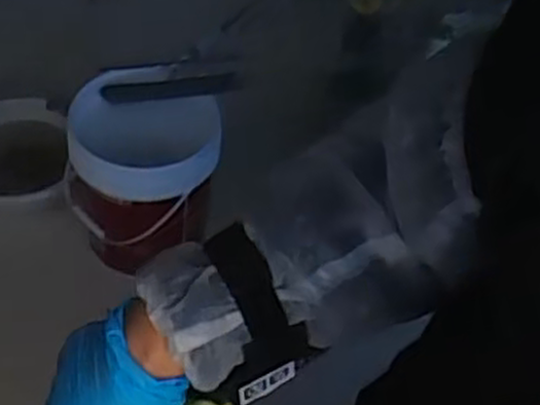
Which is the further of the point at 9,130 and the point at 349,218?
the point at 9,130

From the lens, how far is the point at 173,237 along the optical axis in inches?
69.02

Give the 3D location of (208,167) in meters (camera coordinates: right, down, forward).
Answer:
(-0.125, -0.072, 1.659)

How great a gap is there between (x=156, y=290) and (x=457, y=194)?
15.7cm

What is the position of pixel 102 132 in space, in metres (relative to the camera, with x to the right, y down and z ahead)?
(-0.349, -0.147, 1.679)

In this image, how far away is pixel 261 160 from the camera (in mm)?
1712

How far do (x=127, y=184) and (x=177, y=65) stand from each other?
0.331 m

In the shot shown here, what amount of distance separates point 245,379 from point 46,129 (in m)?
1.764

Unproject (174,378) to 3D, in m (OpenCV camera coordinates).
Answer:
(-0.050, 0.093, 0.428)

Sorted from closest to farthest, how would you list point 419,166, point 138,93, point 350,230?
point 419,166 → point 350,230 → point 138,93

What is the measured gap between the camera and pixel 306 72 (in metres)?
1.807

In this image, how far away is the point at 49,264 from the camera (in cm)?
180.5

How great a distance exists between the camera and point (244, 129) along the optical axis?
5.481 ft

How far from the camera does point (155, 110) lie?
1.747 metres

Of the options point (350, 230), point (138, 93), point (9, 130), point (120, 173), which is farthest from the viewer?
point (9, 130)

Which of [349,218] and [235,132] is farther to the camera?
[235,132]

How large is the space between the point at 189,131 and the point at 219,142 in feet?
0.228

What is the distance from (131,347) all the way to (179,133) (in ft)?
4.115

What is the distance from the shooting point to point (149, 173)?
1.590 meters

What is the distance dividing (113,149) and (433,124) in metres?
1.272

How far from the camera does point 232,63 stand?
1750 mm

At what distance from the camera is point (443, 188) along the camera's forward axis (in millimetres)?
369

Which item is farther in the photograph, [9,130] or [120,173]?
[9,130]
